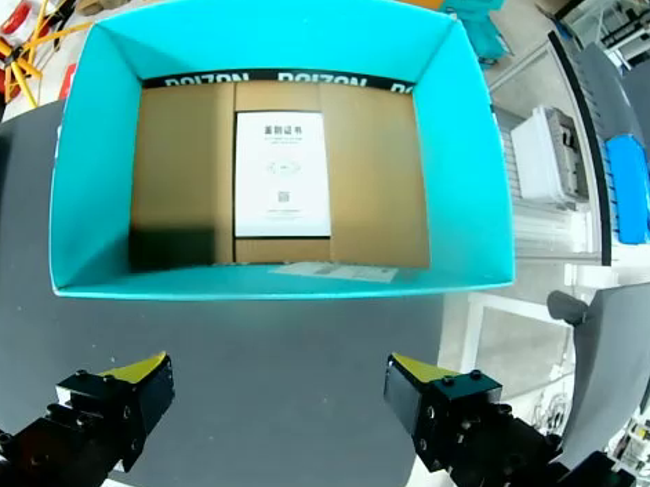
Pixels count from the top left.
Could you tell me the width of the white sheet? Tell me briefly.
Best guess: 11.3 centimeters.
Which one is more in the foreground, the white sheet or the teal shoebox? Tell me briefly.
The teal shoebox is the nearer one.
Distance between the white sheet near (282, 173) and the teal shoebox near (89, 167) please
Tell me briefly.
Just about 22.3 centimeters.
